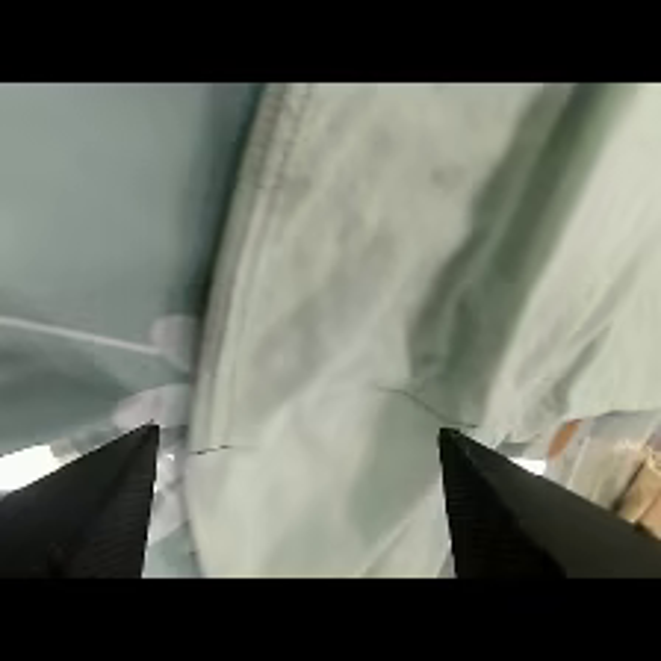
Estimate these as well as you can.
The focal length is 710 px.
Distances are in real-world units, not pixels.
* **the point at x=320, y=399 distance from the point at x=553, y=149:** 0.133 m
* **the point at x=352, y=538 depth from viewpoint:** 0.304 m
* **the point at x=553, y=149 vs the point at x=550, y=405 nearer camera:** The point at x=553, y=149
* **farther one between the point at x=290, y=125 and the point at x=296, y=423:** The point at x=296, y=423
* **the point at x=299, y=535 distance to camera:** 0.270 m
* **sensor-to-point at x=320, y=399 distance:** 0.235 m
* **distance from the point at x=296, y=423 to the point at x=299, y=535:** 0.061 m
